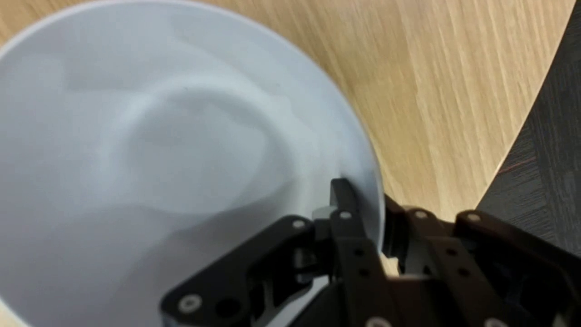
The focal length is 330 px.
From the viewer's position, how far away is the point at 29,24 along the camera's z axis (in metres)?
0.165

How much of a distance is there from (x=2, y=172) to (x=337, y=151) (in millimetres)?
132

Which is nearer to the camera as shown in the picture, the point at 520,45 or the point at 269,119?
the point at 269,119

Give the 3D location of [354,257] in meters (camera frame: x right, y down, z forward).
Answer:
(0.018, 0.027, 0.096)

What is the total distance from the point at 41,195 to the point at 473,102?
0.225 meters

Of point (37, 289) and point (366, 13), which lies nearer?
point (37, 289)

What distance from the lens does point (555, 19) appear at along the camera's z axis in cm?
18.7

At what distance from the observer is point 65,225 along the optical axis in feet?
0.477

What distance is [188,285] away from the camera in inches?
3.53

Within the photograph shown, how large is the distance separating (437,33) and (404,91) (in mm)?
35

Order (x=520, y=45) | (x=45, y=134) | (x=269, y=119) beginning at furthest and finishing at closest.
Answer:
(x=520, y=45), (x=269, y=119), (x=45, y=134)

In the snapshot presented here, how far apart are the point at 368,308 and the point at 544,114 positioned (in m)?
1.205

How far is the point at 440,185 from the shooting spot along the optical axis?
0.707ft

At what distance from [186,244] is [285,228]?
93 millimetres

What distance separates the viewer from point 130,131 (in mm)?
161

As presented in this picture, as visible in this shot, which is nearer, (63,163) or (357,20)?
(63,163)

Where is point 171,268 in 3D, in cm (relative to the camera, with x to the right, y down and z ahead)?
(-6.5, 5.6, 18.0)

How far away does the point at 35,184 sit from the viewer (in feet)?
0.435

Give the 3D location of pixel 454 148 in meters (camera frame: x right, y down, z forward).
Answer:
(0.100, -0.010, 0.208)

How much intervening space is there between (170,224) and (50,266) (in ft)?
0.189

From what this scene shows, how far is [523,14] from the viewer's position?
18.4 centimetres

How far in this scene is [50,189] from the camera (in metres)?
0.138

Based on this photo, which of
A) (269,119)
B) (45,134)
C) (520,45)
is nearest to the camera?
(45,134)
